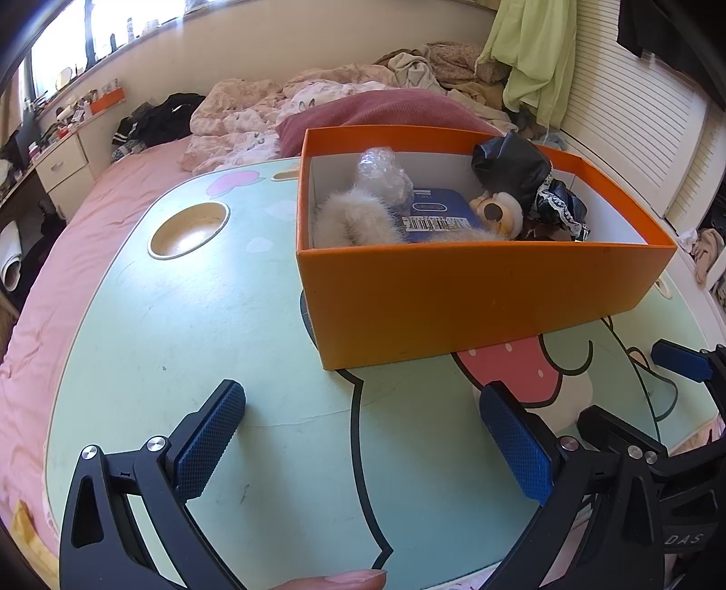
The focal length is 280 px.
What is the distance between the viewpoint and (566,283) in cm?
10.5

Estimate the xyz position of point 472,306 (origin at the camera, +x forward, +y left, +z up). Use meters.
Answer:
(0.106, -0.044, -0.001)

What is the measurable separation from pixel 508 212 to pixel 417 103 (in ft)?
0.913

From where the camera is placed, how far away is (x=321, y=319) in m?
0.099

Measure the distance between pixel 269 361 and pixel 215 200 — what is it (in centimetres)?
19.1

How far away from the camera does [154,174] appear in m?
0.668

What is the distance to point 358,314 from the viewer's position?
3.90 inches

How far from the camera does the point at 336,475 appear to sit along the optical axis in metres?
0.102

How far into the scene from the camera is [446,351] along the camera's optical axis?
13.5cm

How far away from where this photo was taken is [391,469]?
0.104 m

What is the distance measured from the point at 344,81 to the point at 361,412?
1240 mm

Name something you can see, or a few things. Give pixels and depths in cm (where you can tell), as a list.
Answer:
- clear crumpled plastic wrap (386, 174)
- orange box (453, 299): 10.0 cm
- blue flat box (442, 213): 17.1 cm
- mint-green lap table (204, 341): 14.3 cm
- pink sheet (54, 317)

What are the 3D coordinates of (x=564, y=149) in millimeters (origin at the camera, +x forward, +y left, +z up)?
(750, -796, 605)

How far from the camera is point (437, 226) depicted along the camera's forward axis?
0.526ft

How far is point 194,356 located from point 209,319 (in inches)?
1.03

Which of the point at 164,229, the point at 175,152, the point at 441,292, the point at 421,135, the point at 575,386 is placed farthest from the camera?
the point at 175,152

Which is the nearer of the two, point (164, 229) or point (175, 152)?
point (164, 229)

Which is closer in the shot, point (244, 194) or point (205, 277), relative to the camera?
point (205, 277)
